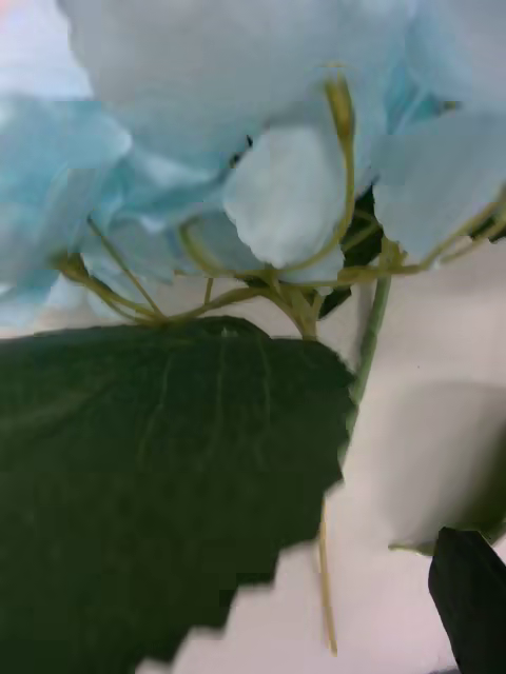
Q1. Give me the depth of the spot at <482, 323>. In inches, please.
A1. about 7.8 inches

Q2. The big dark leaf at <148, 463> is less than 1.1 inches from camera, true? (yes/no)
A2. no

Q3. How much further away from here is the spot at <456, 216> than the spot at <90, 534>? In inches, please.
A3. about 0.9 inches

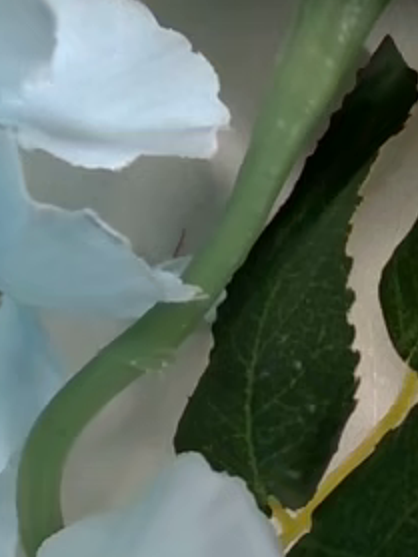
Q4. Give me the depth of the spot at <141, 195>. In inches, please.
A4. about 3.9 inches

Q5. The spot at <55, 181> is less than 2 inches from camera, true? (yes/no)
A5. no

